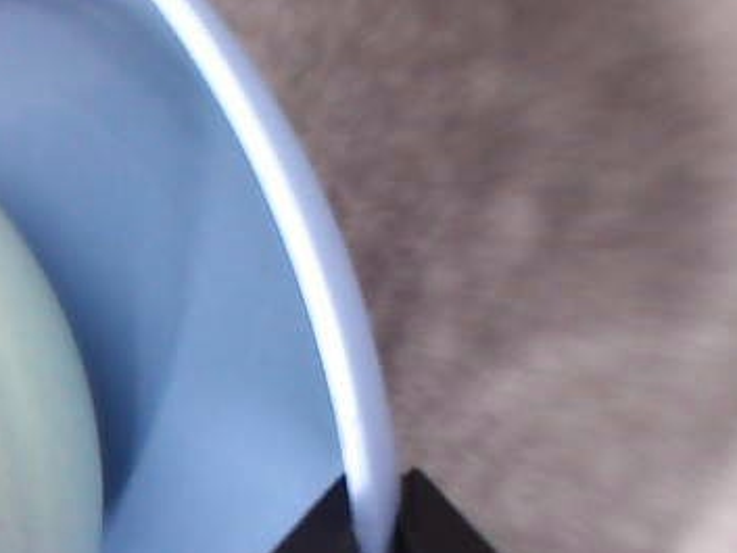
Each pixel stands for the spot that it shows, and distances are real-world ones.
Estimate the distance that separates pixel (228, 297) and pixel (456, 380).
Roughly 0.043 metres.
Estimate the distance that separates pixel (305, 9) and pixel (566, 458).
Roughly 0.093 metres.
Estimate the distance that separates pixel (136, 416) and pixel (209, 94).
Roughly 0.059 metres.
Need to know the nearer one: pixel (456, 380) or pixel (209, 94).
Looks like pixel (209, 94).
